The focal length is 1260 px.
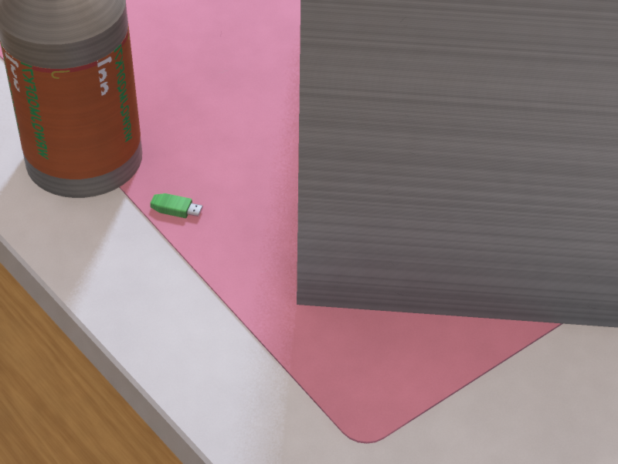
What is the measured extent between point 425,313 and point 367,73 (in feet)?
0.54

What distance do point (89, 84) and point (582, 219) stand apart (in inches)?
10.43

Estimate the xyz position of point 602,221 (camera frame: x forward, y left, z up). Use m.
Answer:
(0.608, -0.142, 0.005)

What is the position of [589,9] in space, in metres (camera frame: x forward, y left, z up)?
(0.520, -0.116, 0.092)

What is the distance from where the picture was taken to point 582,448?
0.61m

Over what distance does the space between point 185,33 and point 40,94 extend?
0.18m

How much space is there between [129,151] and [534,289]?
0.797ft

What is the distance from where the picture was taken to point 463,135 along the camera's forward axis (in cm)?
57.6

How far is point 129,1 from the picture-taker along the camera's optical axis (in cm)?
85.4

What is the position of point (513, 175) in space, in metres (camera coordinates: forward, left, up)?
(0.591, -0.096, 0.026)

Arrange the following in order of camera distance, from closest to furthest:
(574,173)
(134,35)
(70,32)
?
1. (574,173)
2. (70,32)
3. (134,35)

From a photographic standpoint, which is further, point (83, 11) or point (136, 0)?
point (136, 0)

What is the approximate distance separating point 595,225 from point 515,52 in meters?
0.12

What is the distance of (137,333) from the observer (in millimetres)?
659

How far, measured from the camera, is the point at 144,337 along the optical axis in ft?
2.15

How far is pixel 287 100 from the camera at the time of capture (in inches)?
30.94

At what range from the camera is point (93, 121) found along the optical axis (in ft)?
2.25

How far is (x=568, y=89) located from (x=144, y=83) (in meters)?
0.33

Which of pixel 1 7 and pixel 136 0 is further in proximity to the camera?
pixel 136 0

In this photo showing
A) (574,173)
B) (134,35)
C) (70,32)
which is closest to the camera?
(574,173)

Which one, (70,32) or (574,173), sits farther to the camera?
(70,32)

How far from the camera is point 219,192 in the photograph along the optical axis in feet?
2.39

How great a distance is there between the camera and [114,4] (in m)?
0.66
